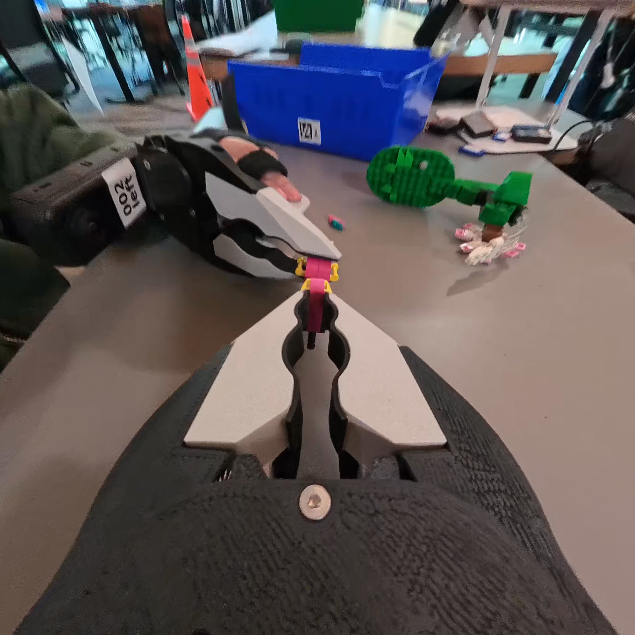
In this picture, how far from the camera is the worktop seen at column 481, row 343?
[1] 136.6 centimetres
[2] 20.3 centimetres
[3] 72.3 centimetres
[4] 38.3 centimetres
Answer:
[2]
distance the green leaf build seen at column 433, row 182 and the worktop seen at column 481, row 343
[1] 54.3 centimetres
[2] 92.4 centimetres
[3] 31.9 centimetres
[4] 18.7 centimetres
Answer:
[4]
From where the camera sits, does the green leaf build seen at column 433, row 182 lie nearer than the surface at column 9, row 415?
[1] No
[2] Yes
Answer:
[1]
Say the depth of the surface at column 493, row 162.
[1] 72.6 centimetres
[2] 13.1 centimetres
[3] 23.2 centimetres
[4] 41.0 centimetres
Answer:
[4]
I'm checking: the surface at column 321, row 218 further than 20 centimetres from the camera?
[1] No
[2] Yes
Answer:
[2]
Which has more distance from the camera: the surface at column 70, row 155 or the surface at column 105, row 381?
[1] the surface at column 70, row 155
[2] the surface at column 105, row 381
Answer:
[1]
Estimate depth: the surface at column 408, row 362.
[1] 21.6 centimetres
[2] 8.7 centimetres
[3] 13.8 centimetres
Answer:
[2]
